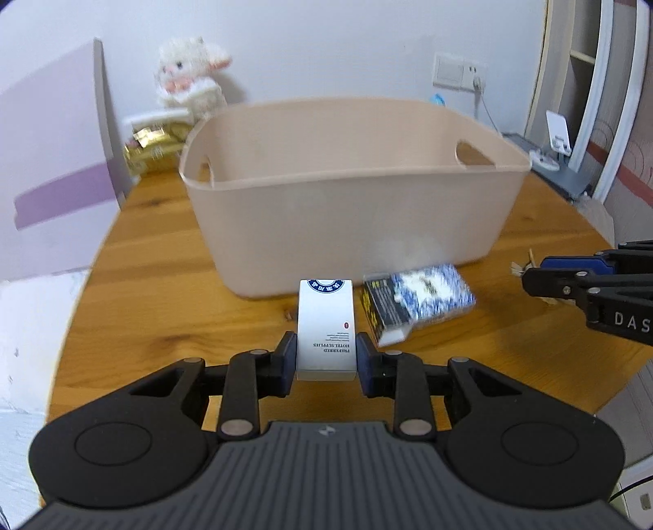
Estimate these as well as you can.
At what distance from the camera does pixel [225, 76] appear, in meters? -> 0.551m
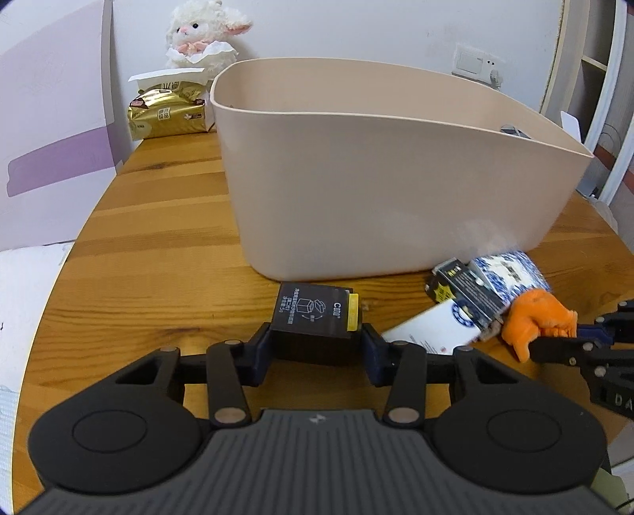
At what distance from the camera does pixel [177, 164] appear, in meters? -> 0.319m
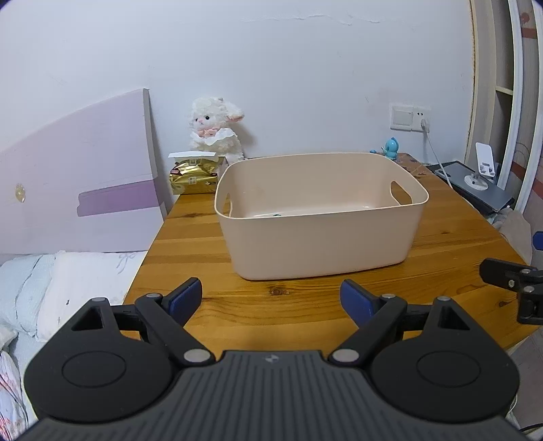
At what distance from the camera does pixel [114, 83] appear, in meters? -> 0.632m
